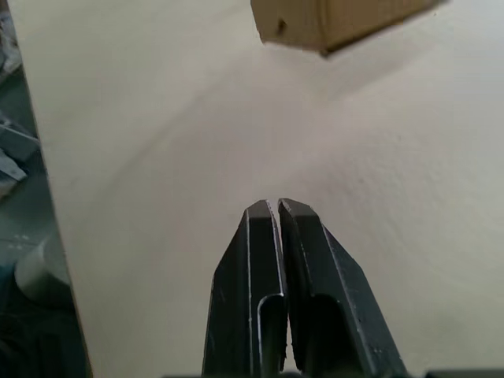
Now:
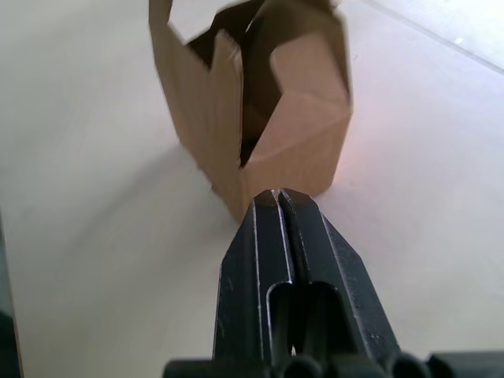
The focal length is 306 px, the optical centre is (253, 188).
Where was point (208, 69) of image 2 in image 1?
out of view
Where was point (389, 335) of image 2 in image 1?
on the gripper
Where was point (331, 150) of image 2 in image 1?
moved
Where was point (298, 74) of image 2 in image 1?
out of view
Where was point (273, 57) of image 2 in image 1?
out of view
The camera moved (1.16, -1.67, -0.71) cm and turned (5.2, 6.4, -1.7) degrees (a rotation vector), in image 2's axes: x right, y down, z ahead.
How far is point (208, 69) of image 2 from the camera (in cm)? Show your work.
In image 1: out of view, so can't triangulate
Depth by eye ≈ 12.3 cm
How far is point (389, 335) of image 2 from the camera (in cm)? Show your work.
In image 1: it moves with the camera, so can't triangulate
Depth by eye ≈ 5.8 cm
